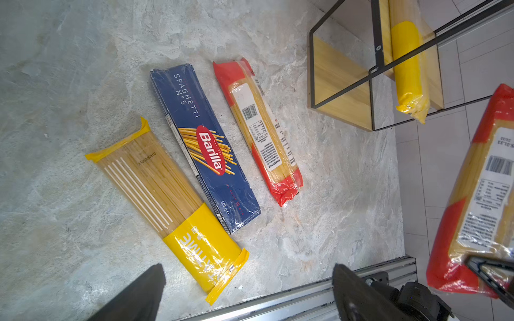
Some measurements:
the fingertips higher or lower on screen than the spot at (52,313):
higher
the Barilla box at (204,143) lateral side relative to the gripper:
left
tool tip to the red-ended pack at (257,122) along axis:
30 cm
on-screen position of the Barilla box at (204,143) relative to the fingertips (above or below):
above
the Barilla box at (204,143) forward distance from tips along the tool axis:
22 cm
